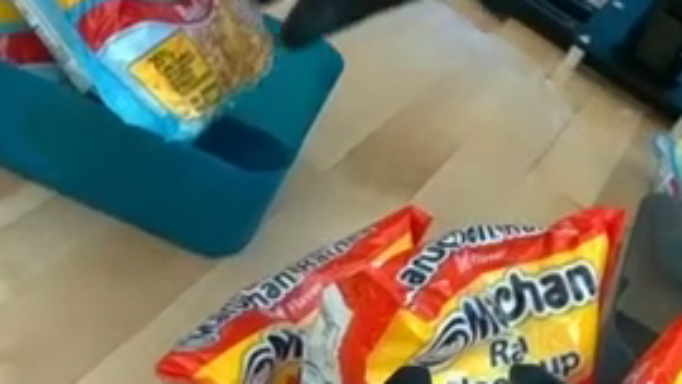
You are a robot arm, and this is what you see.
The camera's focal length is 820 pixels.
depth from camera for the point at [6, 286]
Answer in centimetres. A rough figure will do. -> 36
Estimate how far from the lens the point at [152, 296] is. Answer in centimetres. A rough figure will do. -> 38
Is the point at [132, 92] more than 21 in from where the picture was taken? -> No
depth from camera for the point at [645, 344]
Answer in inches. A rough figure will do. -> 18
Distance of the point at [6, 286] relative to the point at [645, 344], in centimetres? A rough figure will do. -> 34
